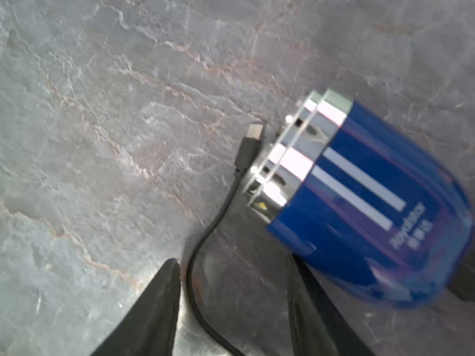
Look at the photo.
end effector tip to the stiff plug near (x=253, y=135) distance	60 mm
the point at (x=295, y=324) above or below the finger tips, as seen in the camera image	below
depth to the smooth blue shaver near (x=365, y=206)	68 mm
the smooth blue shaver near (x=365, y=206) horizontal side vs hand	right
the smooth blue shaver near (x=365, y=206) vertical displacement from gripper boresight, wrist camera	up: 44 mm
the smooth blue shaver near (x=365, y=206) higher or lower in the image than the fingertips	higher
